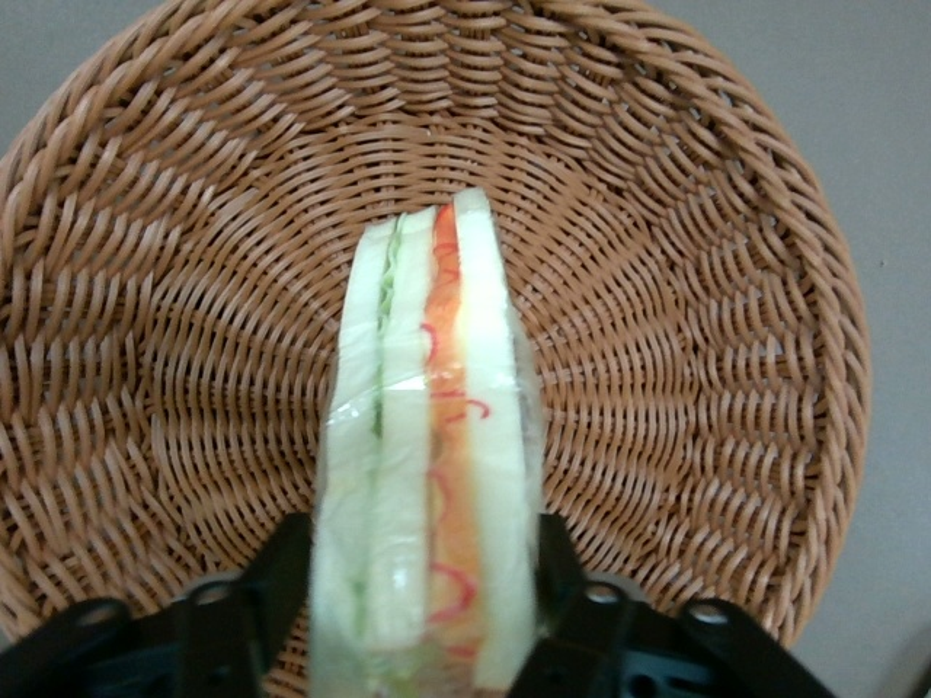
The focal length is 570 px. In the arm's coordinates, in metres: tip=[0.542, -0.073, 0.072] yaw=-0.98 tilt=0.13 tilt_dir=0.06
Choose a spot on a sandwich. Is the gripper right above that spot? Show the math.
Sandwich: at (429, 436)
Spot straight below the gripper: (427, 537)
Gap right in the picture ≈ 0.001 m
Gap up in the picture ≈ 0.034 m
Picture right, in the arm's axes = (cos(yaw), sin(yaw)) = (cos(-0.98), sin(-0.98)) = (0.557, -0.830)
Picture up, in the arm's axes = (-sin(yaw), cos(yaw)) = (0.830, 0.557)
Move = gap right × picture right + gap up × picture up = 0.001 × (0.557, -0.830) + 0.034 × (0.830, 0.557) = (0.029, 0.018) m
Goal = tip + move = (0.542, -0.073) + (0.029, 0.018) = (0.571, -0.055) m
Length of the move = √(0.029² + 0.018²) = 0.034 m
Lined up (within 0.02 m)? 0.034 ≥ 0.02, so no
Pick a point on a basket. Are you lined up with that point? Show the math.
Basket: at (698, 290)
Spot straight below the gripper: (427, 537)
Gap right in the picture ≈ 0.104 m
Gap up in the picture ≈ 0.074 m
Picture right, in the arm's axes = (cos(yaw), sin(yaw)) = (cos(-0.98), sin(-0.98)) = (0.557, -0.830)
Picture up, in the arm's axes = (-sin(yaw), cos(yaw)) = (0.830, 0.557)
Move = gap right × picture right + gap up × picture up = 0.104 × (0.557, -0.830) + 0.074 × (0.830, 0.557) = (0.119, -0.045) m
Goal = tip + move = (0.542, -0.073) + (0.119, -0.045) = (0.661, -0.118) m
Length of the move = √(0.119² + (-0.045)²) = 0.127 m
Lined up (within 0.02 m)? 0.127 ≥ 0.02, so no
